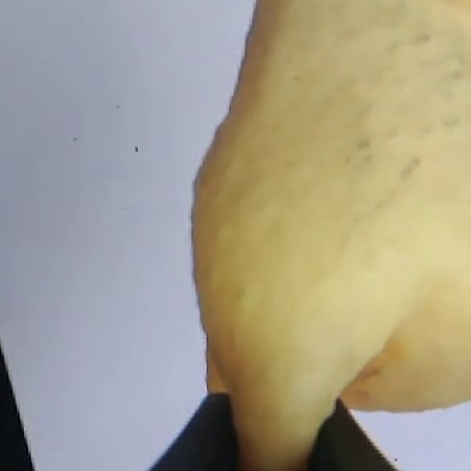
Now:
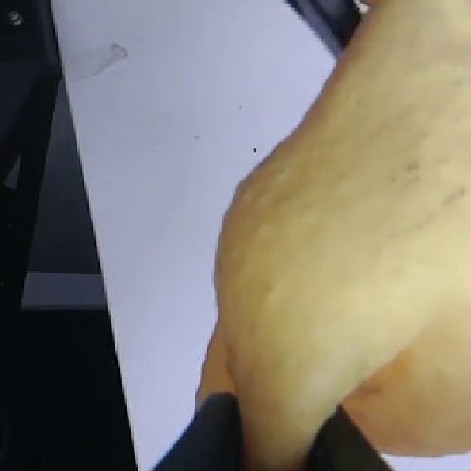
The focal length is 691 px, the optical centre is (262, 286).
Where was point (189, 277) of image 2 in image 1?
[78, 284]
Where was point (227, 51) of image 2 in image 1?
[99, 49]
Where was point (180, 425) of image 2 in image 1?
[81, 437]
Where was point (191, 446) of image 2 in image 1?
on the gripper
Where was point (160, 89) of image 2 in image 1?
[32, 91]
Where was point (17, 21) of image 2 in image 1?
out of view
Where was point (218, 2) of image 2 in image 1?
out of view
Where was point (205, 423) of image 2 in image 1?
on the gripper
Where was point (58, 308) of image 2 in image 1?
out of view
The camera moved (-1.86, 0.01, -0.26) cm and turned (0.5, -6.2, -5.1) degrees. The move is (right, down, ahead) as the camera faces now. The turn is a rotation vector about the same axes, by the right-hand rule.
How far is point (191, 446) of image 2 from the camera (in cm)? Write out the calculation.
In image 1: it moves with the camera, so can't triangulate
Estimated depth ≈ 9.5 cm
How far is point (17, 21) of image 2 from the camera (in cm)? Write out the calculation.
In image 1: out of view, so can't triangulate
Estimated depth ≈ 44.9 cm
